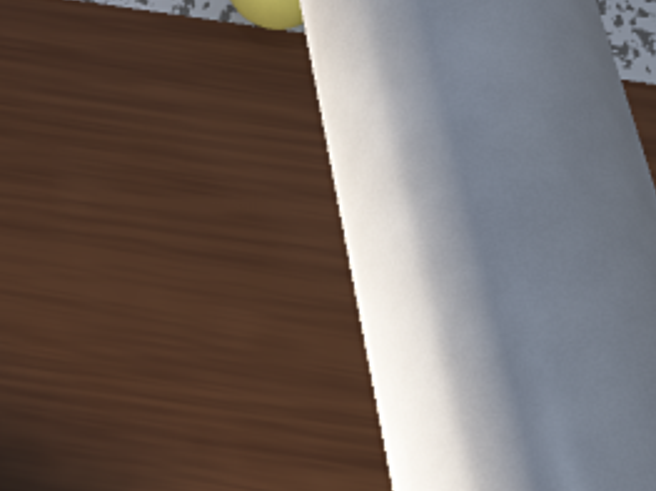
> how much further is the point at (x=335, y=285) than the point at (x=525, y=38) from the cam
0.606 metres
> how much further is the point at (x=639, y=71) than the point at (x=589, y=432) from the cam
0.724 metres
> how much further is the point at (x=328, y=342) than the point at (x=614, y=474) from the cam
0.669 metres
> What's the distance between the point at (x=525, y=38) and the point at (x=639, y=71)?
0.669 metres
